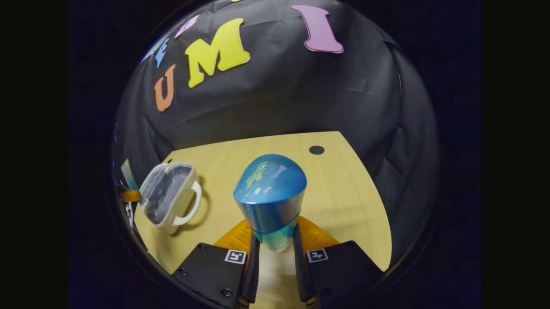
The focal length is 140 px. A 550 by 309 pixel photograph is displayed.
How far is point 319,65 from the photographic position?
409 millimetres

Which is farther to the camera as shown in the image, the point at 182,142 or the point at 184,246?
the point at 182,142

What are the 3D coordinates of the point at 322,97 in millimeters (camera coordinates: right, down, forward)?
(212, -343, 515)

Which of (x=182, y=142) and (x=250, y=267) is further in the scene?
(x=182, y=142)

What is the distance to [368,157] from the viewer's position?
0.727 metres

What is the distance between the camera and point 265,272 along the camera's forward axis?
19.7 centimetres

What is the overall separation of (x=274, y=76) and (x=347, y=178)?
0.511 meters

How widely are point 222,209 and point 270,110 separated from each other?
0.492 metres

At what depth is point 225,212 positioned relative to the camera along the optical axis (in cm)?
33.2

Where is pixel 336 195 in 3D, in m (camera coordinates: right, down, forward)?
(0.163, 0.081, 0.330)

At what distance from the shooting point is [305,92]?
0.508m

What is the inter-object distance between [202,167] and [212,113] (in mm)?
301

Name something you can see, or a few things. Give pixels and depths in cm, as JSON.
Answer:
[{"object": "blue-capped bottle", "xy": [270, 197], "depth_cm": 6.7}]

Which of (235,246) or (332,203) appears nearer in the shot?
(235,246)

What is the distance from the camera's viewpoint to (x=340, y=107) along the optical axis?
0.531m

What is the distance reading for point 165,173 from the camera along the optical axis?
375 mm

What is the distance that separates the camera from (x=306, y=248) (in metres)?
0.081

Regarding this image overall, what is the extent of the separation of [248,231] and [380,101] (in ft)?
2.587
